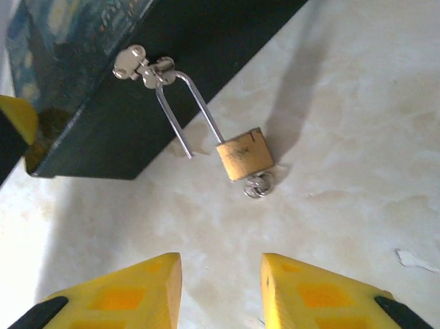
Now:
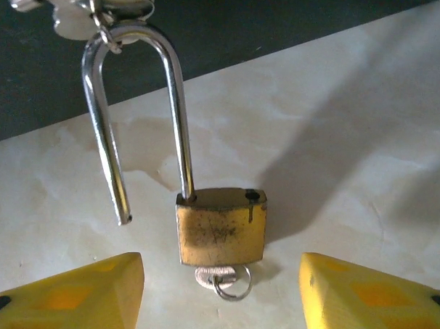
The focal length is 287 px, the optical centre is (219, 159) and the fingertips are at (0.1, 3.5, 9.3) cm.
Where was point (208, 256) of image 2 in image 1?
[241, 169]
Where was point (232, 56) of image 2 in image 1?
[224, 75]
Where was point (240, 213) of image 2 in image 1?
[246, 137]
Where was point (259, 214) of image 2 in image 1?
[257, 135]
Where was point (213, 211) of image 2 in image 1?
[232, 141]
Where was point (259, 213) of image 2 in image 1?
[257, 135]
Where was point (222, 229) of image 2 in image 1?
[241, 150]
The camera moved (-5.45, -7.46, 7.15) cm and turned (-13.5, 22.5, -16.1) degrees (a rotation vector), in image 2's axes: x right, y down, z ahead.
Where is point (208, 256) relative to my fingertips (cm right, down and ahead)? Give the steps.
Same point in image 1: (241, 169)
Lens distortion: small
With the camera's turn undone = (241, 169) rotated by (13.5, -22.5, 16.1) degrees = (132, 89)
Shift in y = 89 − 256 = -167 px
Pixels from centre = 89 − 159 = -70 px
Depth = (focal length × move down − pixels from centre × move ahead) / shift = (287 × (-7.46) − (-70) × 7.15) / (-167) = (-2141.02 − (-500.5)) / (-167) = -1640.52 / (-167) = 9.8 cm
Right of the camera = (x − centre x) × depth / focal length = (208 − 219) × 9.8 / 287 = -0.4 cm
Down from the camera = (y − centre y) × depth / focal length = (256 − 159) × 9.8 / 287 = 3.3 cm
From the fingertips = (right, down, depth) − fingertips = (-0.4, 3.3, 9.8) − (0.1, 3.5, 9.3) = (-0.5, -0.2, 0.5) cm
If I closed now, would that point be between the fingertips? maybe
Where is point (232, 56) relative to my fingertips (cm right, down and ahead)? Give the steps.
Same point in image 1: (224, 75)
Lens distortion: small
With the camera's turn undone = (224, 75) rotated by (13.5, -22.5, 16.1) degrees = (140, -25)
Shift in x = 140 − 232 = -92 px
Pixels from centre = 140 − 219 = -79 px
Depth = (focal length × move right − pixels from centre × move ahead) / shift = (287 × (-5.45) − (-79) × 7.15) / (-92) = (-1564.15 − (-564.85)) / (-92) = -999.3 / (-92) = 10.9 cm
Right of the camera = (x − centre x) × depth / focal length = (232 − 219) × 10.9 / 287 = 0.5 cm
Down from the camera = (y − centre y) × depth / focal length = (56 − 159) × 10.9 / 287 = -3.9 cm
From the fingertips = (right, down, depth) − fingertips = (0.5, -3.9, 10.9) − (0.1, 3.5, 9.3) = (0.4, -7.4, 1.6) cm
If I closed now, would that point be between the fingertips? no
